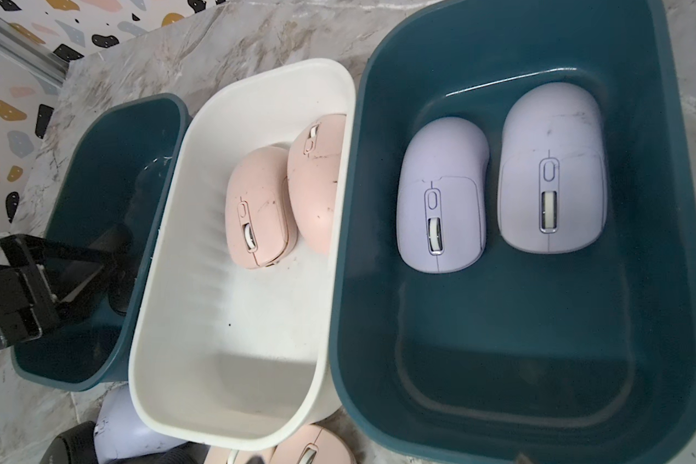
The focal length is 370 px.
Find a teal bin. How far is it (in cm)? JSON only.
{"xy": [546, 356], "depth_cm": 21.0}
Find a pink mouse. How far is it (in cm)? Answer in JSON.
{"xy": [261, 223], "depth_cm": 28.9}
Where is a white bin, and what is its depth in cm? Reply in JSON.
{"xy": [228, 369], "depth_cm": 30.1}
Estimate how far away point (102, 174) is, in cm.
38.7
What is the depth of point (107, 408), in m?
0.298
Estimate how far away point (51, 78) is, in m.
0.615
